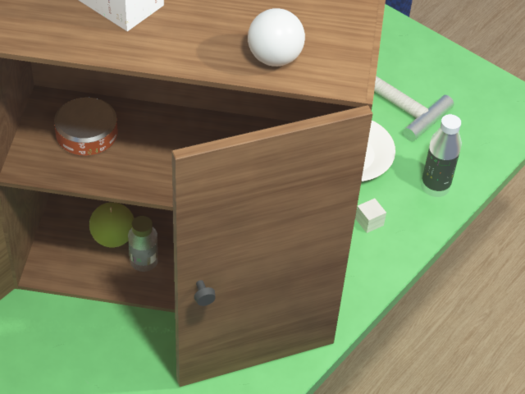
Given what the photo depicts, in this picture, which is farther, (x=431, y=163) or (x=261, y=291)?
(x=431, y=163)

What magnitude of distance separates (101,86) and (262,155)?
0.419m

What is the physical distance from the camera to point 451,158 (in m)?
1.846

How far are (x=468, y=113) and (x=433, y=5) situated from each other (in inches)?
61.98

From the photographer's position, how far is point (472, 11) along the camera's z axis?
3536 millimetres

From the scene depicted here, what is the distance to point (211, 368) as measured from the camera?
65.25 inches

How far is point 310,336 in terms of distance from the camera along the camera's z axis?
1684 mm

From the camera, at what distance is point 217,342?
1.610 meters

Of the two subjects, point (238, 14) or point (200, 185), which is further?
point (238, 14)

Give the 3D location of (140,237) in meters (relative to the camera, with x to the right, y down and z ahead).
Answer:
(-0.180, 0.060, 1.731)

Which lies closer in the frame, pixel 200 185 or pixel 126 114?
pixel 200 185

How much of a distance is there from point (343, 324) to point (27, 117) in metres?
0.551

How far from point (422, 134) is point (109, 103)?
0.584 metres

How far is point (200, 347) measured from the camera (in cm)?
160.4

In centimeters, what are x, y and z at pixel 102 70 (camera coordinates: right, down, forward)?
(-18.7, -14.9, 138.0)

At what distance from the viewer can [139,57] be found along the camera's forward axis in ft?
4.557

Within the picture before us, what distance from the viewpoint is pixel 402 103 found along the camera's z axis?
6.630ft
